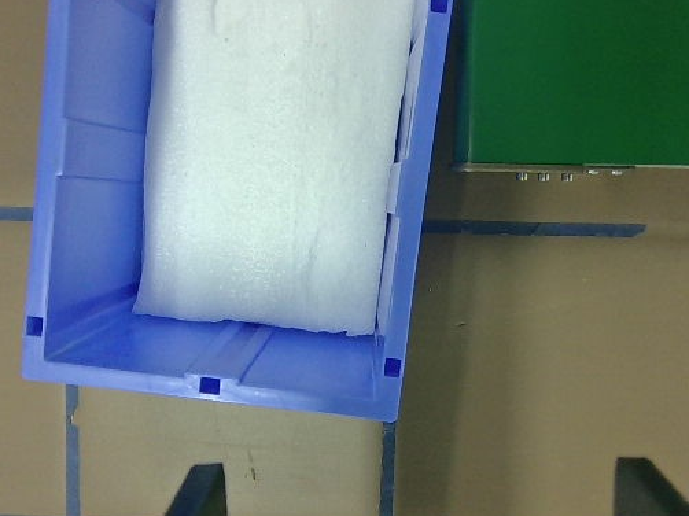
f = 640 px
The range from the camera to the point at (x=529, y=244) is 47 cm.
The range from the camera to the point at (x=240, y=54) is 43 cm.
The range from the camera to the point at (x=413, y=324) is 47 cm.
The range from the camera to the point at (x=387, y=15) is 42 cm.
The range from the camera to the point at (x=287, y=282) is 44 cm.
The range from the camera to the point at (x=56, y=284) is 35 cm.
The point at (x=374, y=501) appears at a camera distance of 49 cm.
